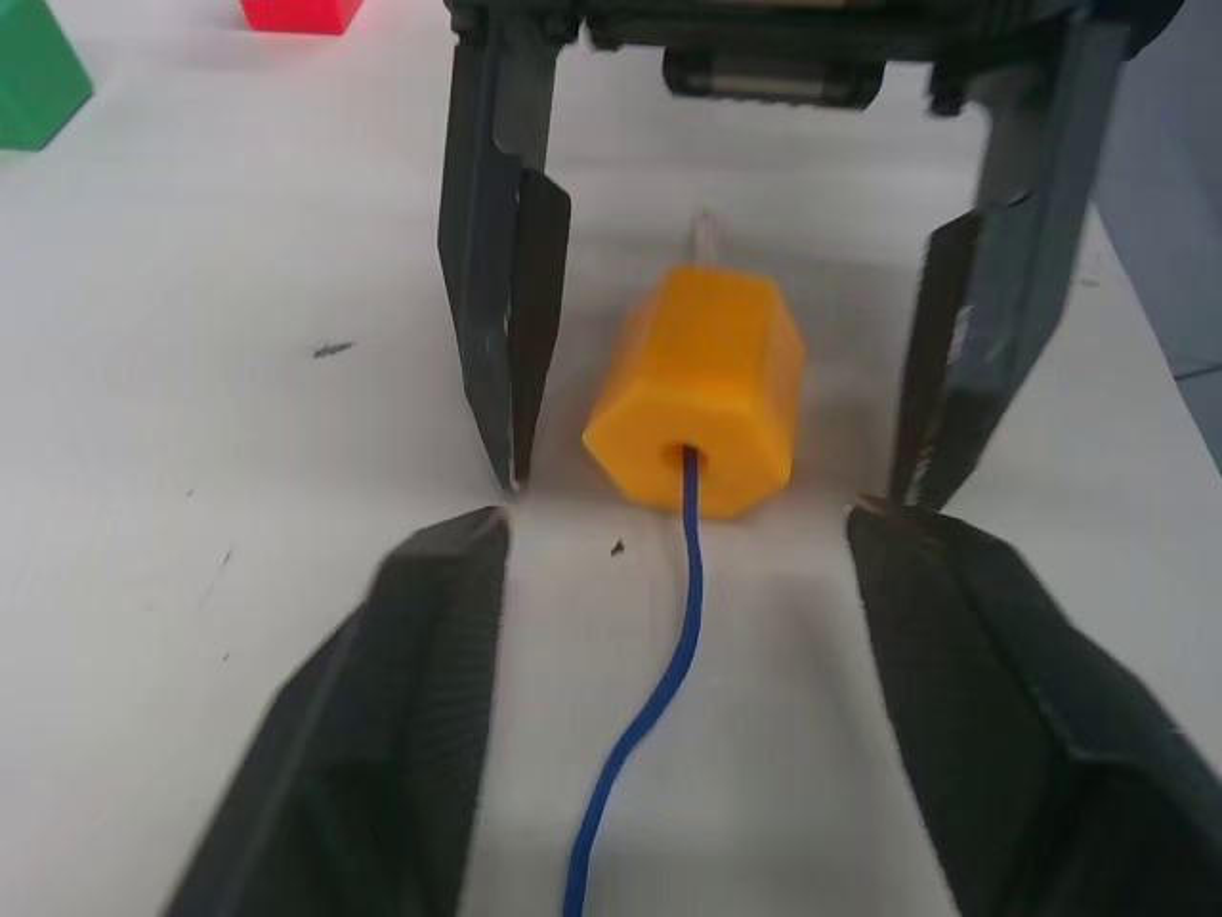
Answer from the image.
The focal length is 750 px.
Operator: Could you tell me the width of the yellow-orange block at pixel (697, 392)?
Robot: about 1.1 inches
